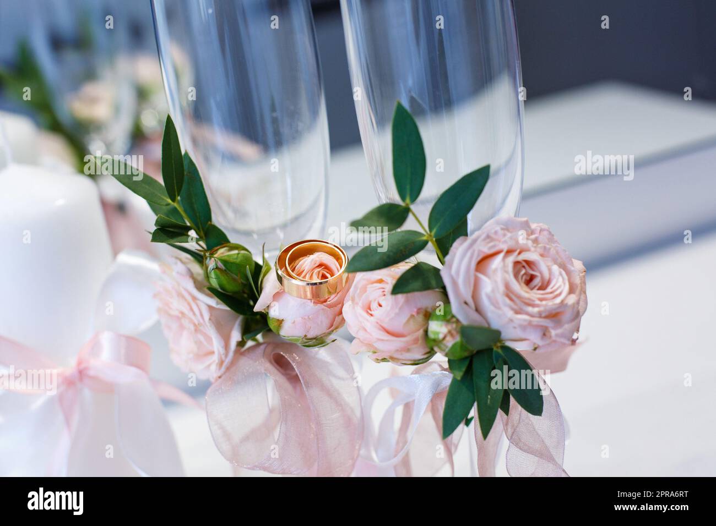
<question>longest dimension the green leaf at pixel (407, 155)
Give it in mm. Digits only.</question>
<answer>28</answer>
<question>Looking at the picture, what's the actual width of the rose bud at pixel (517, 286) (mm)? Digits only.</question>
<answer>41</answer>
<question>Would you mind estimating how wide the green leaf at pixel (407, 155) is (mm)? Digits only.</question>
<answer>9</answer>
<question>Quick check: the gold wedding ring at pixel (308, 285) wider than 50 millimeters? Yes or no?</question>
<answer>No</answer>
